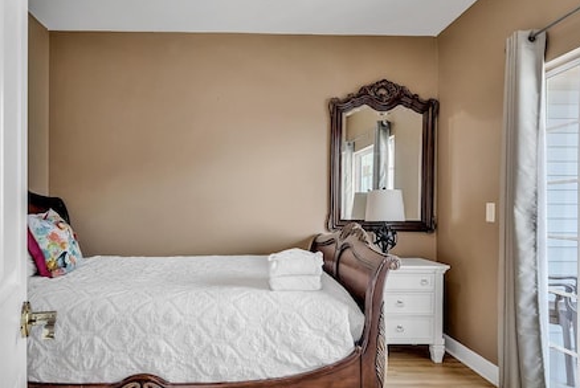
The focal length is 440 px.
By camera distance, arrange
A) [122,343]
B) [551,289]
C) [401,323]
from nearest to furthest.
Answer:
1. [122,343]
2. [551,289]
3. [401,323]

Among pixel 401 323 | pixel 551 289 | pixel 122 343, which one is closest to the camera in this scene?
pixel 122 343

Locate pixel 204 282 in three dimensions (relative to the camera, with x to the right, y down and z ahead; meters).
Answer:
(-0.45, 0.47, 2.28)

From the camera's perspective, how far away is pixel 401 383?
9.57ft

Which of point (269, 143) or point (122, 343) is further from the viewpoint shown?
point (269, 143)

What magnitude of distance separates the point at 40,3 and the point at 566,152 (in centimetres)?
355

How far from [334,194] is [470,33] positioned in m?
1.57

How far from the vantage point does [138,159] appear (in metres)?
3.72

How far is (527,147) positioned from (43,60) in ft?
11.6

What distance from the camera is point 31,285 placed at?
6.78ft

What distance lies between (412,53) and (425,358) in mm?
2538

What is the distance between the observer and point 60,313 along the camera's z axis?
5.99 feet

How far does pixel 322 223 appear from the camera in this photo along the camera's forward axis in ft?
12.8

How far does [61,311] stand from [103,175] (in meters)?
2.05

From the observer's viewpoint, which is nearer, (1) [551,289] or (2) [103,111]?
(1) [551,289]

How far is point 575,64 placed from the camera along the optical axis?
254 cm

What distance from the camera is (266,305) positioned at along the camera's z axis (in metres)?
1.97

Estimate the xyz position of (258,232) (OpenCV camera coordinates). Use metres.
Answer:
(-0.28, 0.34, 3.82)

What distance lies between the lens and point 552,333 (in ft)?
8.67

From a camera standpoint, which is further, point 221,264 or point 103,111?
point 103,111

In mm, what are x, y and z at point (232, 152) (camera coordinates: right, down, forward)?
(-504, -351, 3817)

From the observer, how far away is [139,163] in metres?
3.72

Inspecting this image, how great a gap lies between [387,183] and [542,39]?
159 centimetres
